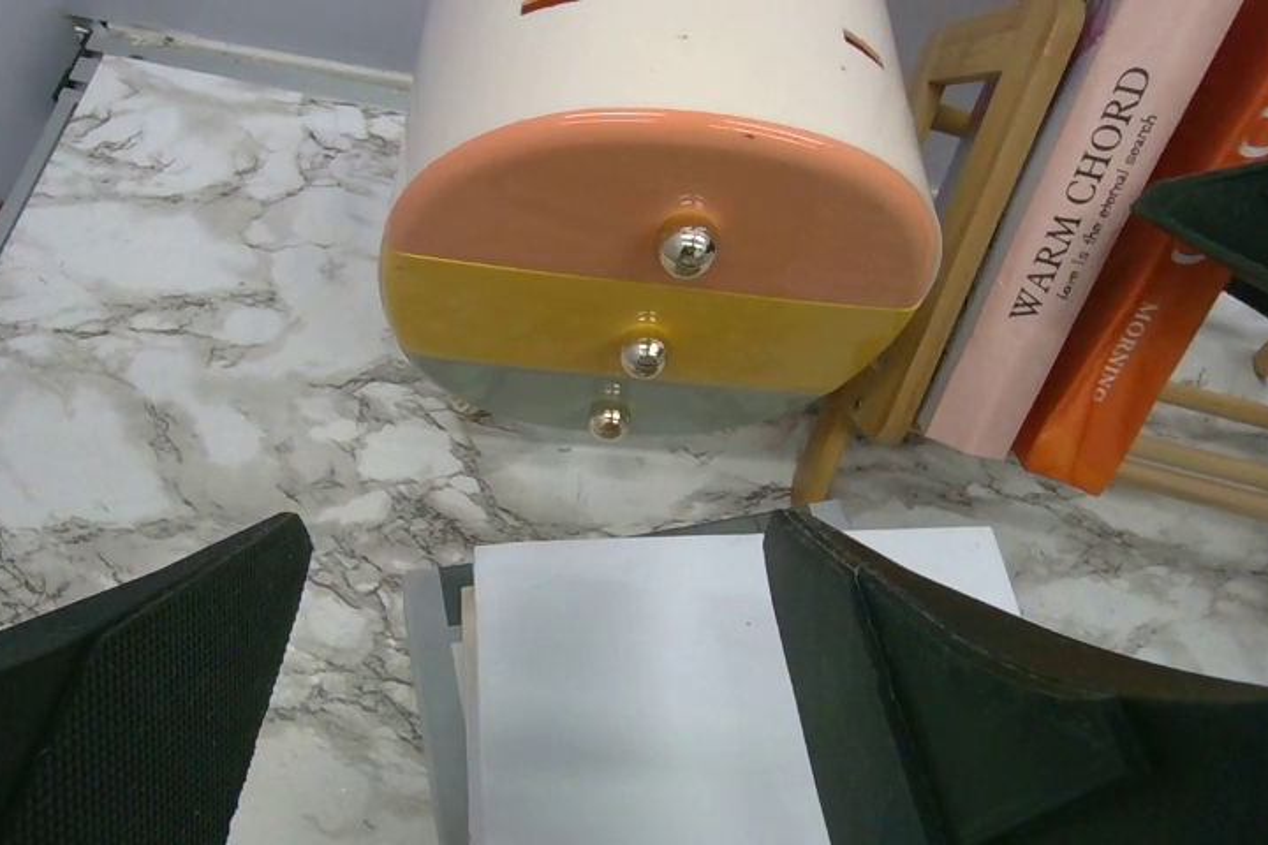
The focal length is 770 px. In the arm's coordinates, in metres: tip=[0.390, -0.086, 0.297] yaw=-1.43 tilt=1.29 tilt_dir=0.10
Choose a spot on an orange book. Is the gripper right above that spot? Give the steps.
Orange book: at (1247, 122)
Going straight down, the gripper lands at: (512, 583)
Error right in the image ≈ 0.256 m
Error up in the image ≈ 0.165 m
Image right, in the arm's axes = (cos(yaw), sin(yaw)) = (cos(-1.43), sin(-1.43)) = (0.140, -0.990)
Image up, in the arm's axes = (-sin(yaw), cos(yaw)) = (0.990, 0.140)
Move = error right × image right + error up × image up = 0.256 × (0.140, -0.990) + 0.165 × (0.990, 0.140) = (0.199, -0.230) m
Goal = tip + move = (0.390, -0.086) + (0.199, -0.230) = (0.589, -0.316) m
Distance to move = √(0.199² + (-0.230)²) = 0.304 m
Lined up (within 0.02 m)? 0.304 ≥ 0.02, so no
